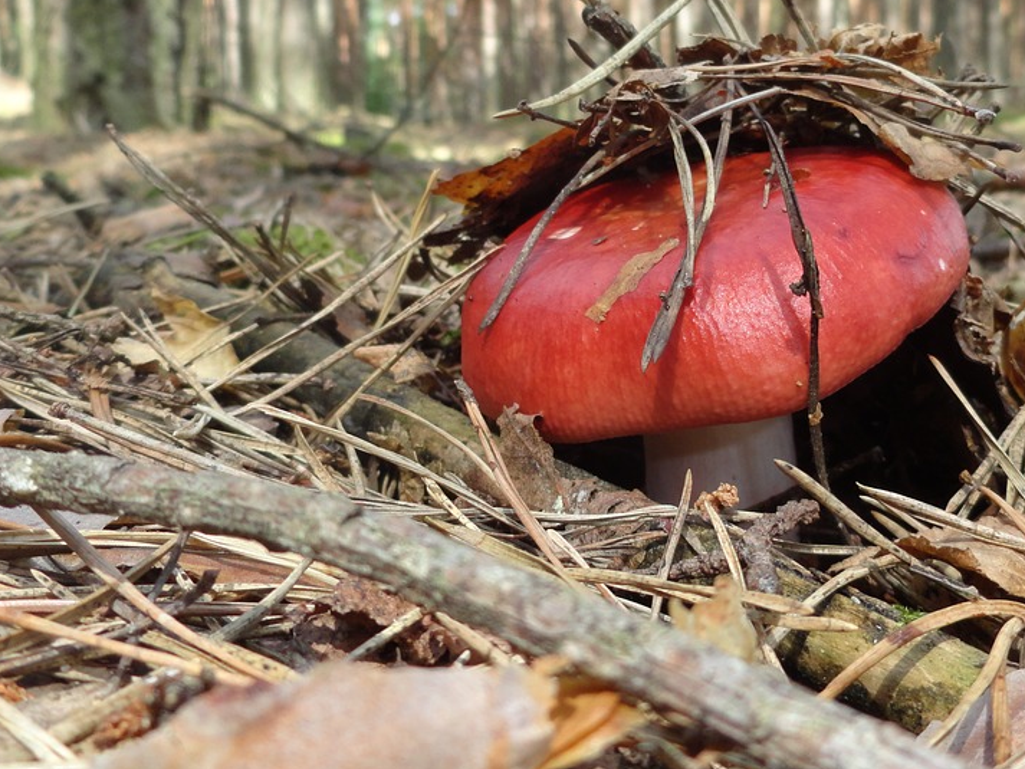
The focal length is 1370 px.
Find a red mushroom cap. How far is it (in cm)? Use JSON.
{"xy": [723, 302], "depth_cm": 17.7}
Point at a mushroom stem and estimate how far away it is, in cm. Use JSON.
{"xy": [720, 459], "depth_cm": 21.2}
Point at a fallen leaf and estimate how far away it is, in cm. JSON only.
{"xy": [982, 559], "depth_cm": 17.4}
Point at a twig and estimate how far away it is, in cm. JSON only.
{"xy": [617, 55], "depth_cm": 19.9}
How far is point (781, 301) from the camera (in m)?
0.177
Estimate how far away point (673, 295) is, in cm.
17.4
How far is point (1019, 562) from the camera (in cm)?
17.9
